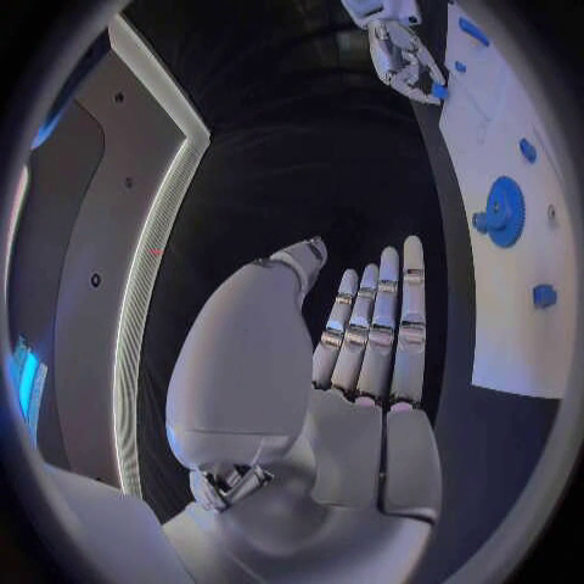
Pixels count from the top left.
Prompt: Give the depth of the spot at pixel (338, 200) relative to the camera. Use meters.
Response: Around 0.518m

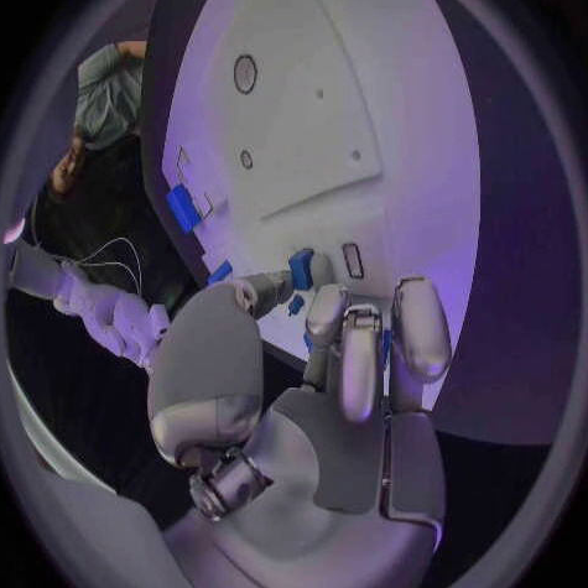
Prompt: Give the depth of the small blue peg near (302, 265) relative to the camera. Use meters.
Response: Around 0.121m

